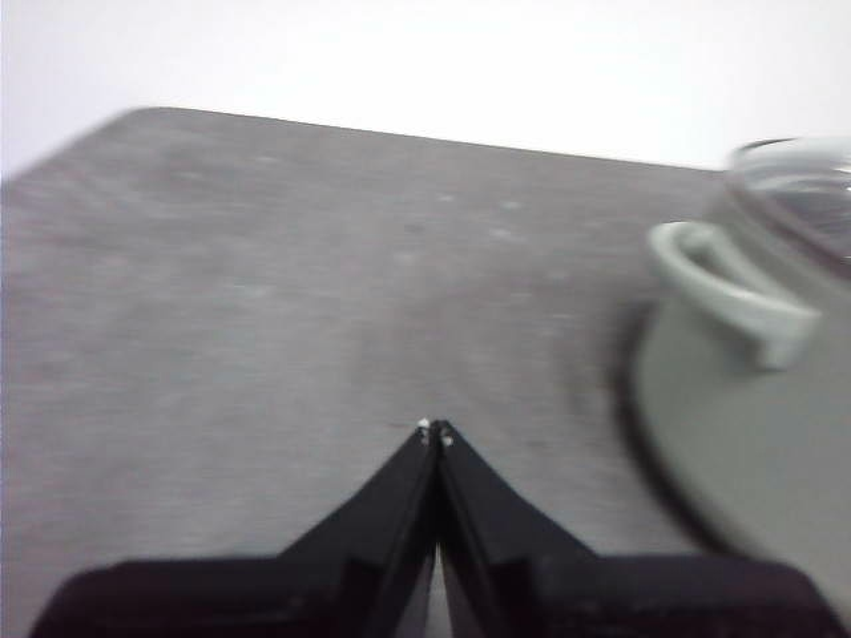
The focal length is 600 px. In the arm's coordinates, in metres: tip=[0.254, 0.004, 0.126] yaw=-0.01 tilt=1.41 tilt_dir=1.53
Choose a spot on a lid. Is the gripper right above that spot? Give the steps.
Lid: pixel (793, 182)
Going straight down, the gripper lands: below the image
Offset right in the image ≈ 0.184 m
Offset up in the image ≈ 0.205 m
Image right, in the arm's axes = (cos(yaw), sin(yaw)) = (cos(-0.01), sin(-0.01)) = (1.000, -0.010)
Image up, in the arm's axes = (-sin(yaw), cos(yaw)) = (0.010, 1.000)
Move = offset right × image right + offset up × image up = 0.184 × (1.000, -0.010) + 0.205 × (0.010, 1.000) = (0.186, 0.203) m
New position = tip + move = (0.254, 0.004) + (0.186, 0.203) = (0.440, 0.207) m
Length of the move = √(0.186² + 0.203²) = 0.275 m
Lined up (within 0.02 m)? 0.275 ≥ 0.02, so no
